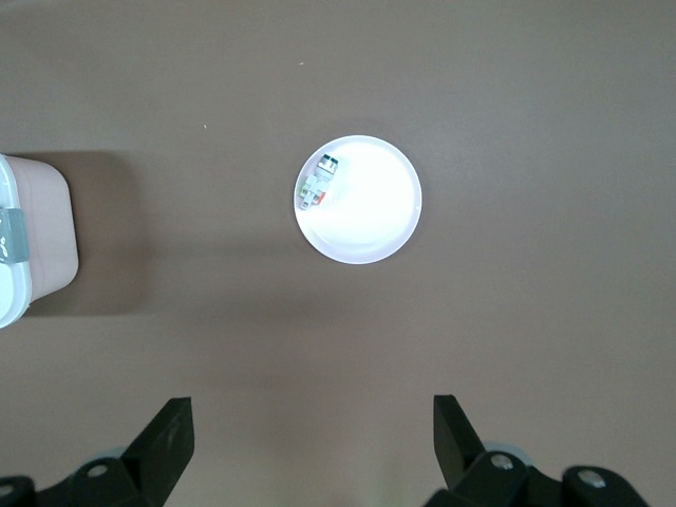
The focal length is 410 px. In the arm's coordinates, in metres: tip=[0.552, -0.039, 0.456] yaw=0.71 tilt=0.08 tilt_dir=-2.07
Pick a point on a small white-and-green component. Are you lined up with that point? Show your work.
Small white-and-green component: at (317, 183)
Going straight down, the gripper lands at: (353, 250)
Gap right in the picture ≈ -0.049 m
Gap up in the picture ≈ 0.100 m
Picture right, in the arm's axes = (cos(yaw), sin(yaw)) = (cos(0.71), sin(0.71)) = (0.758, 0.652)
Picture up, in the arm's axes = (-sin(yaw), cos(yaw)) = (-0.652, 0.758)
Move = gap right · picture right + gap up · picture up = -0.049 · (0.758, 0.652) + 0.100 · (-0.652, 0.758) = (-0.102, 0.044) m
Goal = tip + move = (0.552, -0.039) + (-0.102, 0.044) = (0.450, 0.005) m
Length of the move = √((-0.102)² + 0.044²) = 0.111 m
Lined up (within 0.02 m)? 0.111 ≥ 0.02, so no
